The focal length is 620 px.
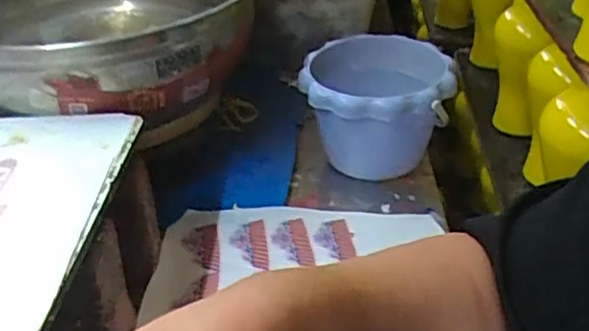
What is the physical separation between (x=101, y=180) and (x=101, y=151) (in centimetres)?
4.0

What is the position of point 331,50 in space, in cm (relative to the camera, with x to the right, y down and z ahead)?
(4.2, -13.0, 70.0)

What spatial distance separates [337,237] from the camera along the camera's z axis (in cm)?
59.1

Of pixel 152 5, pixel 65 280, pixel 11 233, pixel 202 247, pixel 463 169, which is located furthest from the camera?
pixel 463 169

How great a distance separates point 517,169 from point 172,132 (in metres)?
0.47

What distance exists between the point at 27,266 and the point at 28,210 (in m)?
0.06

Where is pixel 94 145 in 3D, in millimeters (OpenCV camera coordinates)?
(-157, -15, 482)

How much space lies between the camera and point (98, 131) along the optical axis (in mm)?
502

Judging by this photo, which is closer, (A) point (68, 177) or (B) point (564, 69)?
(A) point (68, 177)

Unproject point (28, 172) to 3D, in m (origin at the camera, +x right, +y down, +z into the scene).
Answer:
(-0.199, 0.005, 0.461)

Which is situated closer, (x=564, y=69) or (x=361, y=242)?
(x=361, y=242)

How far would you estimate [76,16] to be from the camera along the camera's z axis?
0.72m

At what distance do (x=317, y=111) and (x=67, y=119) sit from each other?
232 millimetres

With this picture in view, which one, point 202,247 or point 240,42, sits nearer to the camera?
point 202,247

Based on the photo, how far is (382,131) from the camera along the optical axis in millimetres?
614

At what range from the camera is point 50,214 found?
1.376 ft

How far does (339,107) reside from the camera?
1.930 ft

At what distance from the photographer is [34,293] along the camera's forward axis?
14.23 inches

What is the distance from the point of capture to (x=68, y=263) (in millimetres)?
379

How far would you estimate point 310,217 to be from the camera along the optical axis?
612 millimetres

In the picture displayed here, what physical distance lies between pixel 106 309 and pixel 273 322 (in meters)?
0.26

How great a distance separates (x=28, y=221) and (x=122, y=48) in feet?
0.53

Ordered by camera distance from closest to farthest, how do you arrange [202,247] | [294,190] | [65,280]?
[65,280] → [202,247] → [294,190]
